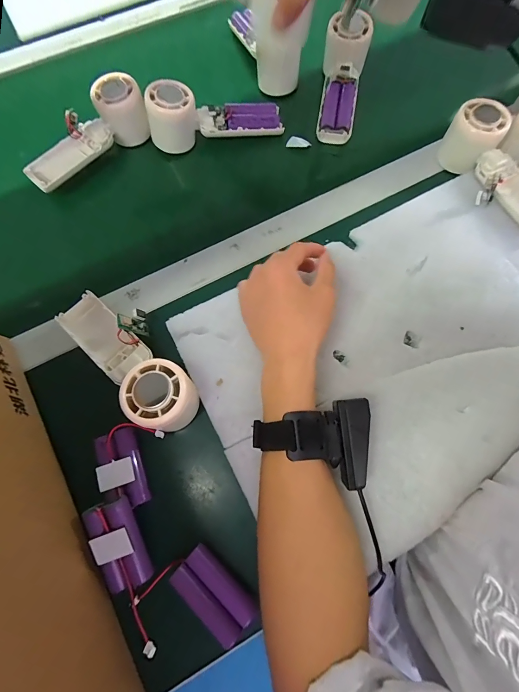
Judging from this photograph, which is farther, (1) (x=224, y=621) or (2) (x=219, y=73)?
(2) (x=219, y=73)

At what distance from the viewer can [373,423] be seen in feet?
0.964

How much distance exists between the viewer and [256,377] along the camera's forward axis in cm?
30.4

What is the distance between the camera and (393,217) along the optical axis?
0.367 m

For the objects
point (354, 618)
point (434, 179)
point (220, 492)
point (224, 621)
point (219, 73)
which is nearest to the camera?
point (354, 618)

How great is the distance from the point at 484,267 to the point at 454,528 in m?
0.260

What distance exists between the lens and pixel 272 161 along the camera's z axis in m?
0.506

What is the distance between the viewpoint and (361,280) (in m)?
0.341

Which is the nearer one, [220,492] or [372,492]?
[372,492]

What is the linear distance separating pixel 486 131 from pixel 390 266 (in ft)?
0.572

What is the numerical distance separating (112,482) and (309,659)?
0.625ft

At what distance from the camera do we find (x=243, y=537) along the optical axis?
0.996 ft

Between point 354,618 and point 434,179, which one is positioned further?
point 434,179

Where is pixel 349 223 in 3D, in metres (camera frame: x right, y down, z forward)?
(0.104, -0.141, 0.374)

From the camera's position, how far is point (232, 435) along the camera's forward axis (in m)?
0.294

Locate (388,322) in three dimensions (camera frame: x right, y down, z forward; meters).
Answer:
(0.131, -0.024, 0.330)

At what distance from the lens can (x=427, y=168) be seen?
1.302 feet

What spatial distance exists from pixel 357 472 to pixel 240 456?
0.328 ft

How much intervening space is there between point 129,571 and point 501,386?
349mm

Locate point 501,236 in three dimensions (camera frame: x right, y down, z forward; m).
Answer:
(0.265, -0.120, 0.356)

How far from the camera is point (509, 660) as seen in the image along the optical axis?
0.549ft

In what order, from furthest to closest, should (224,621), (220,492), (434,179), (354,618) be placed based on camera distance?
(434,179)
(220,492)
(224,621)
(354,618)

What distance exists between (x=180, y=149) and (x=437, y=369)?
1.298 feet
